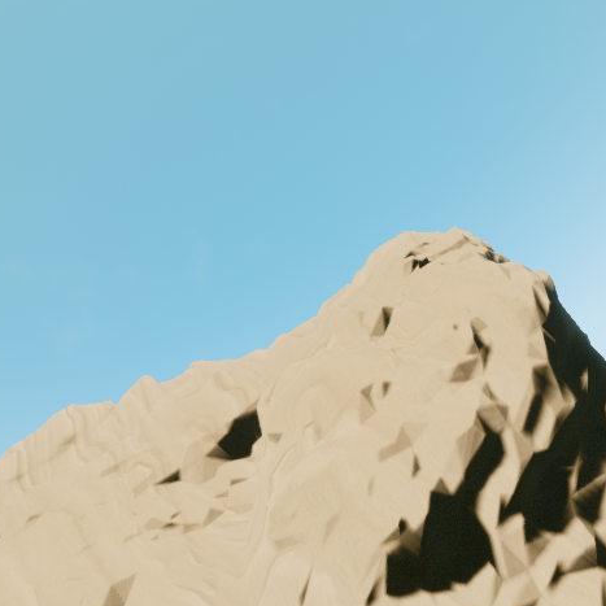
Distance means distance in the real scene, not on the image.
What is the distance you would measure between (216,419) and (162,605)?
23.5ft

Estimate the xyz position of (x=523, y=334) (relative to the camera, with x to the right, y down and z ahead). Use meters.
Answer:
(6.68, 1.04, 13.12)

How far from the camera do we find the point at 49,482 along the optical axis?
19.7 meters

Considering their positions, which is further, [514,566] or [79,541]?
[79,541]

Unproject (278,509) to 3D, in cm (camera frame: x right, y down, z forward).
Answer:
(-72, 592, 1143)

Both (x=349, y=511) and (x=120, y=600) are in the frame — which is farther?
(x=120, y=600)

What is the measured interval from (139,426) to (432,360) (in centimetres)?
1477

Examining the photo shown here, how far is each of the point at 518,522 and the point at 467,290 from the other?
7.63 meters

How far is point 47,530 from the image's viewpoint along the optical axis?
15949 mm

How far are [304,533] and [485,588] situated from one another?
14.3ft

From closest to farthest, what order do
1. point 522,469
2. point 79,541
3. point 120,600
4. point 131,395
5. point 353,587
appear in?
point 353,587 < point 522,469 < point 120,600 < point 79,541 < point 131,395

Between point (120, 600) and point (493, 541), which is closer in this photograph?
point (493, 541)

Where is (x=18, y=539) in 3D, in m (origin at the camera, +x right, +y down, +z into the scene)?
(-12.03, 10.05, 16.17)

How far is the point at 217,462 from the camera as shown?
1736cm

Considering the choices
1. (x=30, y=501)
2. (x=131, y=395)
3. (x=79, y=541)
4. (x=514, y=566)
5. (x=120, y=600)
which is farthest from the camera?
(x=131, y=395)

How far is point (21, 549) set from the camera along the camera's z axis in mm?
15219

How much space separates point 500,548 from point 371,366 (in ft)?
18.7

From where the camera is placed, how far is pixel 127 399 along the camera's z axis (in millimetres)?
25914

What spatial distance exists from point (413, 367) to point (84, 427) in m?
21.5

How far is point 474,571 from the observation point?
9.82 m

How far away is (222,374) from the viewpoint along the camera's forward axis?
66.7 feet

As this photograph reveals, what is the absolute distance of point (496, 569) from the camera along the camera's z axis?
9.87 m

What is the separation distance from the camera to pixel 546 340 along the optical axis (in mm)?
13217
